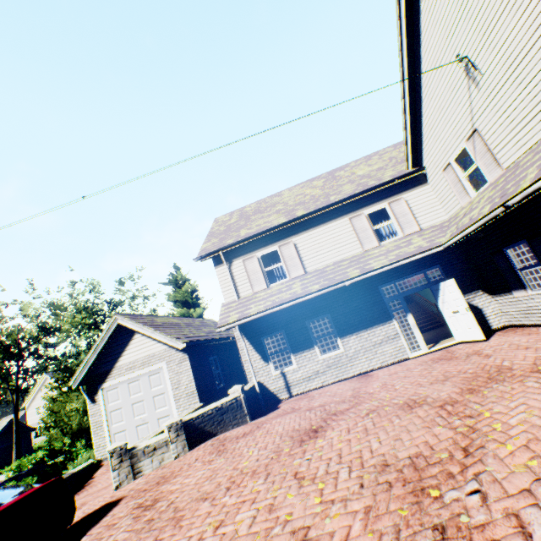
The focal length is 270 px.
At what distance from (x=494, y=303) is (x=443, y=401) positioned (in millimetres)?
7220

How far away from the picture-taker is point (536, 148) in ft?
20.9

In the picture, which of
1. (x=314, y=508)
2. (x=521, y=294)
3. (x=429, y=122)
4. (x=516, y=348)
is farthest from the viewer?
(x=429, y=122)

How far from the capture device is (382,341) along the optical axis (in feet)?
34.9

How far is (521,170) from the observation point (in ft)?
21.4

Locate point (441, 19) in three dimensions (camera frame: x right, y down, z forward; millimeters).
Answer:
(4931, -7221, 7793)

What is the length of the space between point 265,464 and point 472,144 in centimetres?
1036

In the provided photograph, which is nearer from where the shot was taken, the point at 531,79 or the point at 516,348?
the point at 531,79

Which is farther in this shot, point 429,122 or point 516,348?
point 429,122

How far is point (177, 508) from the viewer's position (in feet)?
14.5

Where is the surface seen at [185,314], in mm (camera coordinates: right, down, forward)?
(-8543, 4463, 27203)

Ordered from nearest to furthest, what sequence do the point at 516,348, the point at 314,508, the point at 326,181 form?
the point at 314,508 → the point at 516,348 → the point at 326,181

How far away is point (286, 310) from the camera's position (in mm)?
11562

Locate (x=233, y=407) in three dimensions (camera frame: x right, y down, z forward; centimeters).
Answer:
(-117, 434, 860)

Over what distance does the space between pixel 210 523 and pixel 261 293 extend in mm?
8326

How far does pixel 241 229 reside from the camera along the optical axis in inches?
541

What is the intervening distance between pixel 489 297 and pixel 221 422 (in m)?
10.6

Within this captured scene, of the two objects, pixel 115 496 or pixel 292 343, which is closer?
pixel 115 496

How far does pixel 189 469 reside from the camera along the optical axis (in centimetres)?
599

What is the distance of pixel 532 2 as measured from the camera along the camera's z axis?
18.2ft

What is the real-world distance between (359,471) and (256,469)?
2024mm

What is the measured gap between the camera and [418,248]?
10055mm

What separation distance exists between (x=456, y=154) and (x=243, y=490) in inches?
441
